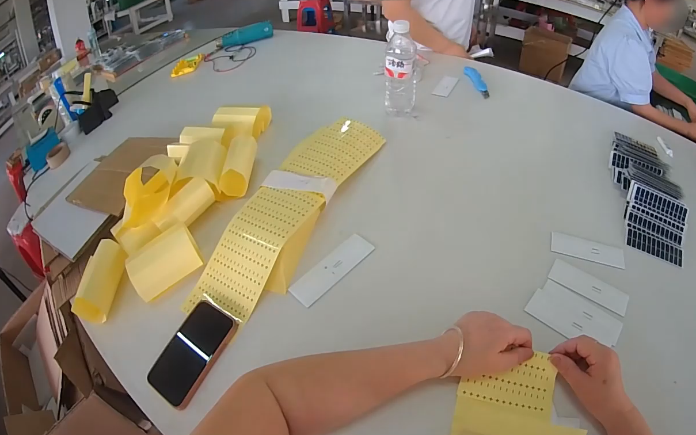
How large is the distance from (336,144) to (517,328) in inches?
17.98

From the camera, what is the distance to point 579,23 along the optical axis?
9.647 feet

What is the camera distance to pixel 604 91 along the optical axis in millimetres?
894

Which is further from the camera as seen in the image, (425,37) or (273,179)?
(425,37)

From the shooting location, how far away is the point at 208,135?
2.271 feet

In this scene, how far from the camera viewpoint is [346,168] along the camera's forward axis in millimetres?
620

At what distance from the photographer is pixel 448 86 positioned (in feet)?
2.855

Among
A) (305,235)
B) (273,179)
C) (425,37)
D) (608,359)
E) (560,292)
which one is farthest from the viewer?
(425,37)

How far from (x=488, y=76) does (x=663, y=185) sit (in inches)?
24.20

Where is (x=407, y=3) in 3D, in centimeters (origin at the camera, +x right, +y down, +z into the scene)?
(14.7, -66.0, 94.1)

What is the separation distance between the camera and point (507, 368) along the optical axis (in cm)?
34.8

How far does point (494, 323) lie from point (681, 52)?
3.192m

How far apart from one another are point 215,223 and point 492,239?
46.9 cm

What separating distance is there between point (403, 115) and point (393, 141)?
0.361 ft

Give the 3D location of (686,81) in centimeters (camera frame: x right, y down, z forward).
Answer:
(153.8, -69.0, 100.1)

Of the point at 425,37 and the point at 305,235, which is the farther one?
the point at 425,37

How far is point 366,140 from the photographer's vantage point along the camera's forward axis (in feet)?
2.228

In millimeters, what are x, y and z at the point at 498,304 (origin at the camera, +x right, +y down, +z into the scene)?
(193, 115, 424)

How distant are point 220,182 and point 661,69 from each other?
1.861 m

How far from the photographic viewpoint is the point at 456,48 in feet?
3.504

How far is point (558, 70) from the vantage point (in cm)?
246.4

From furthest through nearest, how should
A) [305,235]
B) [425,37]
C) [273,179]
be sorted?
[425,37] > [273,179] > [305,235]
